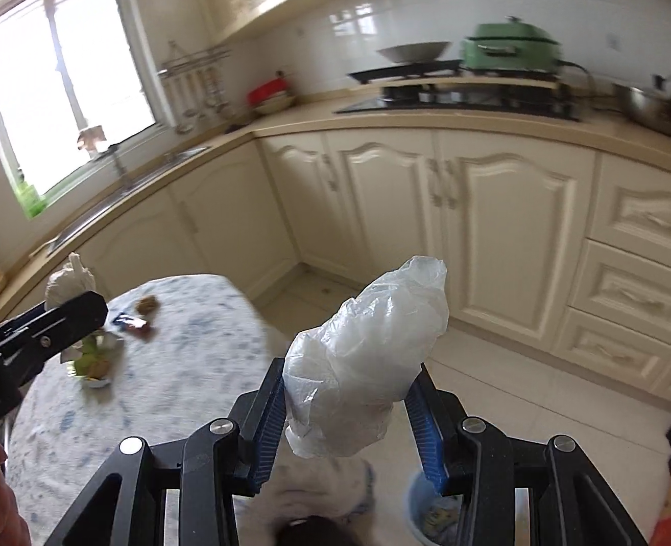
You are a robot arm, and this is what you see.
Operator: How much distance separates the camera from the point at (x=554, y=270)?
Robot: roughly 69.0cm
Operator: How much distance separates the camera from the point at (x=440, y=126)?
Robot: roughly 68.8cm
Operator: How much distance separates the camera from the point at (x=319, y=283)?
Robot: roughly 153.6cm
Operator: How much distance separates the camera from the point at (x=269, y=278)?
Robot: roughly 149.3cm
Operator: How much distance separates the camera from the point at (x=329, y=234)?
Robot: roughly 131.4cm
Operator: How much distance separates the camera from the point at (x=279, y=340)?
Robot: roughly 36.7cm
